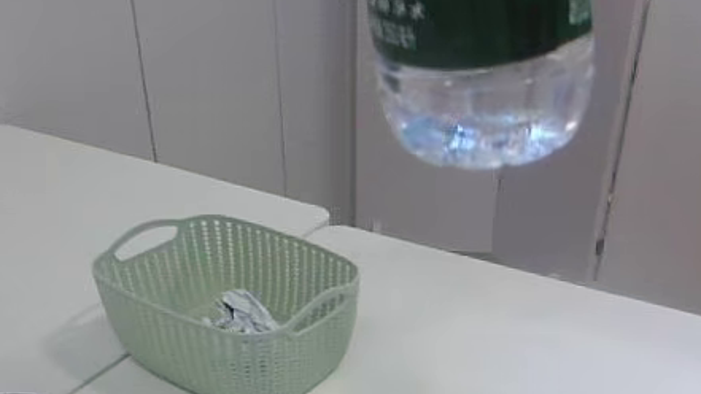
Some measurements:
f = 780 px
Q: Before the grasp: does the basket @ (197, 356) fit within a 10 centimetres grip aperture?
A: No
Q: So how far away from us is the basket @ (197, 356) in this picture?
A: 62.5 centimetres
